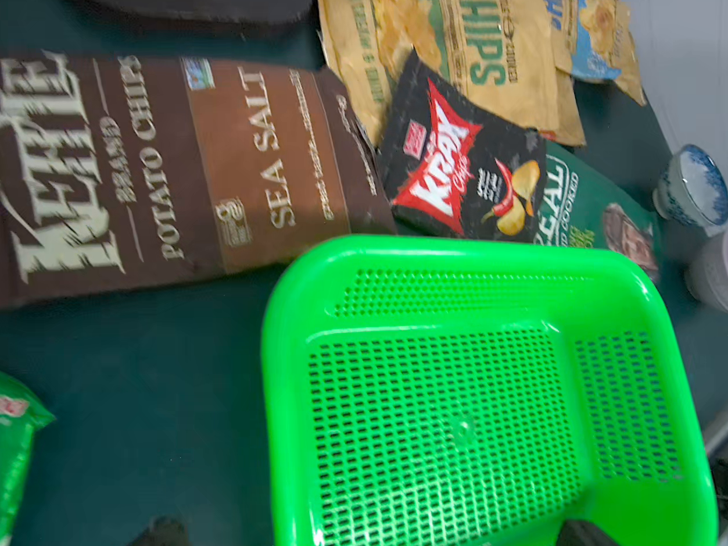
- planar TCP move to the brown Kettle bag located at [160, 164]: 15.1 cm left, 5.6 cm up
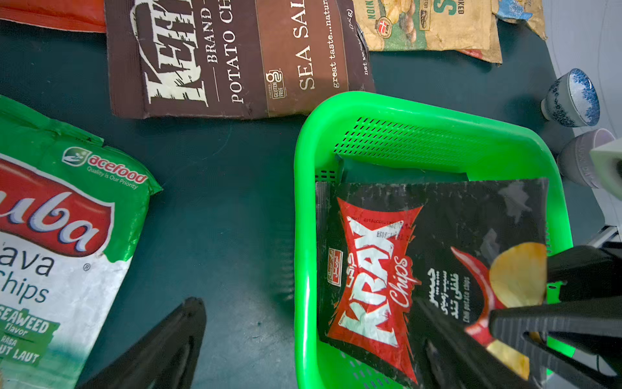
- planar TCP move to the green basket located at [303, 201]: 0.3 cm left, 0.5 cm up
